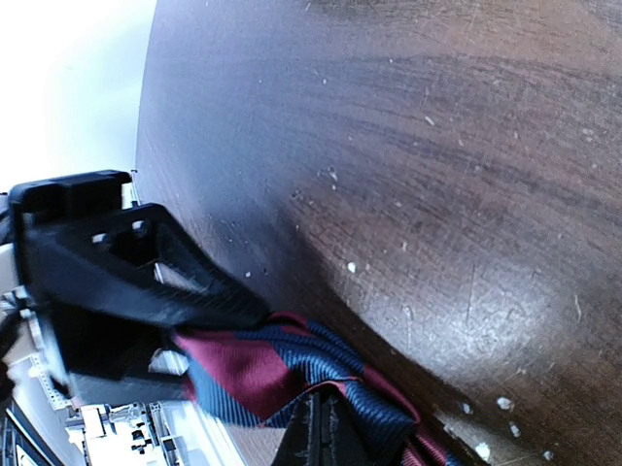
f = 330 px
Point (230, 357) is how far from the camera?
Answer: about 3.5 inches
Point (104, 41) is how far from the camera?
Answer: about 17.1 inches
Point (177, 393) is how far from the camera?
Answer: about 3.9 inches
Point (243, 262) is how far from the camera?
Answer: about 6.1 inches
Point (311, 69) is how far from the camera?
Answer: about 4.0 inches
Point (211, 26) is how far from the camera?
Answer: about 7.2 inches
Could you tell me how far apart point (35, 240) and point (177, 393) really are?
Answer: about 2.8 inches
